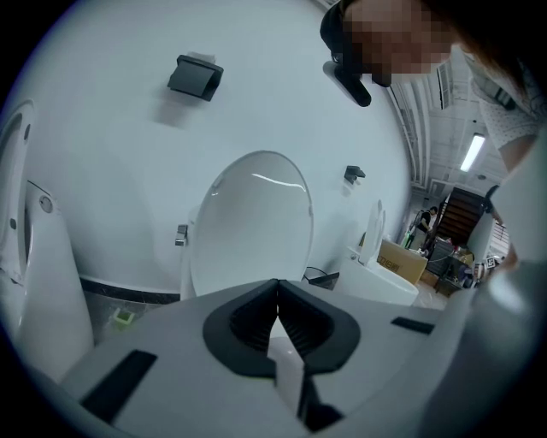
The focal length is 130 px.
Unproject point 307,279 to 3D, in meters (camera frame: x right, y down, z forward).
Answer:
(0.283, 0.539, 1.050)

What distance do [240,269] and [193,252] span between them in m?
0.125

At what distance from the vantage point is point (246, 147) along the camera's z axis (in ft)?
1.664

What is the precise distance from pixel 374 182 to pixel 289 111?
126.7 centimetres

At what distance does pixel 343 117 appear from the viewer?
0.718 m

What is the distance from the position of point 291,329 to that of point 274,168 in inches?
13.08

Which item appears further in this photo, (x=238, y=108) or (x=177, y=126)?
(x=238, y=108)

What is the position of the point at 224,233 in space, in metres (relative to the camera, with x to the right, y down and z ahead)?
(-0.114, 0.034, 0.278)

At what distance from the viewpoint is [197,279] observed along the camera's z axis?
25.1 cm

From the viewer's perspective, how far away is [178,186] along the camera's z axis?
425mm

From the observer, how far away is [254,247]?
12.82 inches

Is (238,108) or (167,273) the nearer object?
(238,108)

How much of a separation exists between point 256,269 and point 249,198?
19.2 centimetres

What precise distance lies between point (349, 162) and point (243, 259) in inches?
40.74

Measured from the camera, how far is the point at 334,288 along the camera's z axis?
3.311ft

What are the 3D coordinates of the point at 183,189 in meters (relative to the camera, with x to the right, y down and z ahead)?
(-0.358, -0.111, 0.438)

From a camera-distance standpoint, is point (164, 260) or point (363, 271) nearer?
point (164, 260)

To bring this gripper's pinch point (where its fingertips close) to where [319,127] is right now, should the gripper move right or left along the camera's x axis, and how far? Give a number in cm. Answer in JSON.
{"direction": "right", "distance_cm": 25.4}

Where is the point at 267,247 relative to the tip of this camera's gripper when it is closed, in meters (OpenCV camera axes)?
(-0.027, 0.029, 0.238)

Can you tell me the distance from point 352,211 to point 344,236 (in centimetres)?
25.5

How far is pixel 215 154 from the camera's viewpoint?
0.458m

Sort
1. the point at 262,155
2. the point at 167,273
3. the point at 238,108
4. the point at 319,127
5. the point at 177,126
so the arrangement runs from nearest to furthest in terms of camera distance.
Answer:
the point at 262,155 < the point at 177,126 < the point at 238,108 < the point at 167,273 < the point at 319,127

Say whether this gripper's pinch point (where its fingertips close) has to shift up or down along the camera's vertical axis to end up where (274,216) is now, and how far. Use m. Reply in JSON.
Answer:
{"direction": "up", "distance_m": 0.056}

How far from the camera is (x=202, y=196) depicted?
482mm

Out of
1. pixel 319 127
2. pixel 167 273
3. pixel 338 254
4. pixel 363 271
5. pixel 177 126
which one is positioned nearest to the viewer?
pixel 177 126

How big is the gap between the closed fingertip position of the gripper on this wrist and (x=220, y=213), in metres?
0.211

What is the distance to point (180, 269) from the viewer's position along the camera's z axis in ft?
1.682
